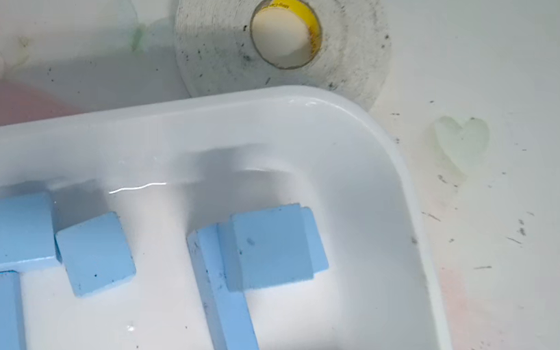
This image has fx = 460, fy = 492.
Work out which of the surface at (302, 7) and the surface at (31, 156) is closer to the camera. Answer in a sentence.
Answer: The nearer one is the surface at (31, 156).
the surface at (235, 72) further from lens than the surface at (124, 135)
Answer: yes
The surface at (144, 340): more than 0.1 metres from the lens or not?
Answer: yes
